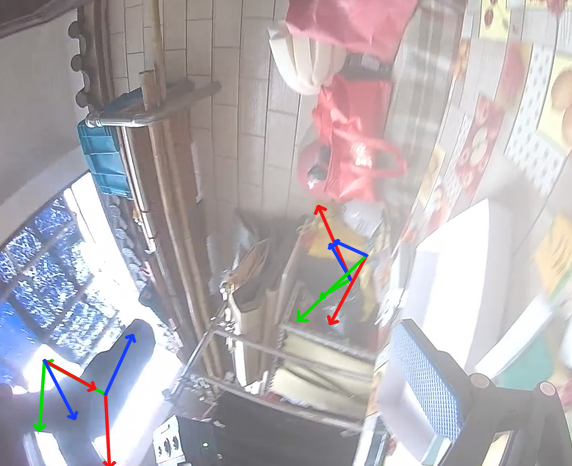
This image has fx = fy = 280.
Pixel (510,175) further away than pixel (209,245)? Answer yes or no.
no
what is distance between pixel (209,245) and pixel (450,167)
1.584 metres
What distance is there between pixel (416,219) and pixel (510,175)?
0.421 metres
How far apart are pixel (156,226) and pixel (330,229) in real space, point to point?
0.731 metres
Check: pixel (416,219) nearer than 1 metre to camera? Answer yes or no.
yes
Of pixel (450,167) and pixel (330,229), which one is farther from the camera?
pixel (330,229)
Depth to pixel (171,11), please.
0.925 metres
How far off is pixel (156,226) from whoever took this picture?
1.118 metres
